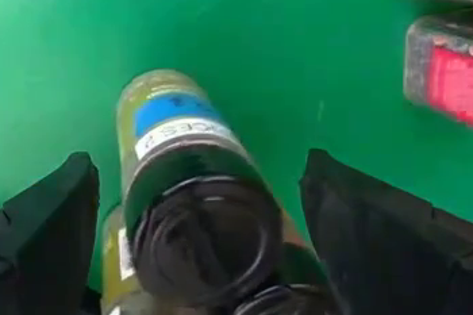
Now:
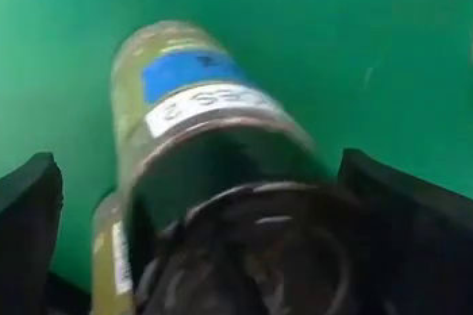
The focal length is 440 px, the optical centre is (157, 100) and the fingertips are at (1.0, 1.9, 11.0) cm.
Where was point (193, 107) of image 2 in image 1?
[163, 136]
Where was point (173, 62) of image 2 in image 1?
[154, 105]
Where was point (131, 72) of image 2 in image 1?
[126, 113]
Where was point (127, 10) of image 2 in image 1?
[127, 59]
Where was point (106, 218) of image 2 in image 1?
[113, 225]
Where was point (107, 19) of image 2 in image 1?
[111, 65]
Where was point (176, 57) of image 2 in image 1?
[156, 101]
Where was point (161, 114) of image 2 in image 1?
[143, 143]
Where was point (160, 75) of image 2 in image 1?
[144, 114]
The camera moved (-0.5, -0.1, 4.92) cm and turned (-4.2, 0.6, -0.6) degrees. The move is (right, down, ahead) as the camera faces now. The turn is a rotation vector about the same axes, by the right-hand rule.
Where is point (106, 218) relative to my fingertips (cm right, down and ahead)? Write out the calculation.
In image 1: (113, 225)
Lens distortion: small
Without the rotation = (113, 225) rotated by (4.2, -0.6, 0.6) degrees = (108, 190)
Disparity in y = 190 - 218 = -28 px
Pixels from centre = 190 - 100 = 90 px
Depth = (focal length × move down - pixels from centre × move ahead) / disparity = (440 × (-0.1) - 90 × 4.92) / (-28) = (-44 - 442.8) / (-28) = -486.8 / (-28) = 17.4 cm
Right of the camera = (x - centre x) × depth / focal length = (106 - 157) × 17.4 / 440 = -2.0 cm
Down from the camera = (y - centre y) × depth / focal length = (218 - 100) × 17.4 / 440 = 4.7 cm
Offset = (right, down, depth) - fingertips = (-2.0, 4.7, 17.4) - (1.0, 1.9, 11.0) = (-3.0, 2.8, 6.4) cm
Is that point where the fingertips would close? no
